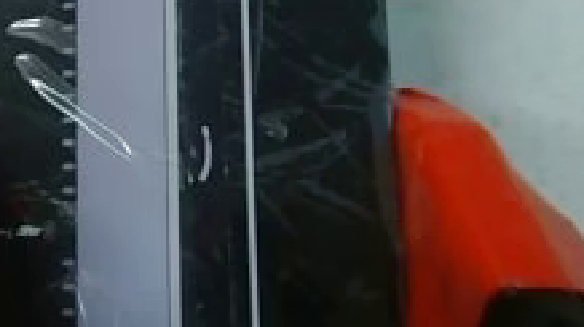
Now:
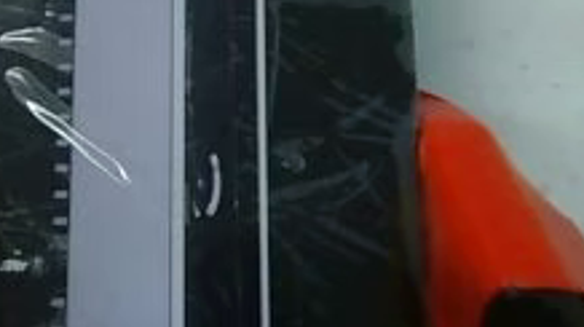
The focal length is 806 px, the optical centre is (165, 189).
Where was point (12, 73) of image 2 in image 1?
[21, 58]
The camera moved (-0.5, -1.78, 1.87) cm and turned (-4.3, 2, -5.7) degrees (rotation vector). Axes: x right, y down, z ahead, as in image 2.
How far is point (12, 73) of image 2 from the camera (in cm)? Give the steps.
Match in image 1: (21, 58)
Lens distortion: small
Without the rotation = (21, 58) rotated by (4.3, -2, 5.7) degrees = (6, -21)
Parallax in y = -21 - 73 = -94 px
Pixels from centre = -21 - 189 = -210 px
Depth = (focal length × move down - pixels from centre × move ahead) / parallax = (806 × (-1.78) - (-210) × 1.87) / (-94) = (-1434.68 - (-392.7)) / (-94) = -1041.98 / (-94) = 11.1 cm
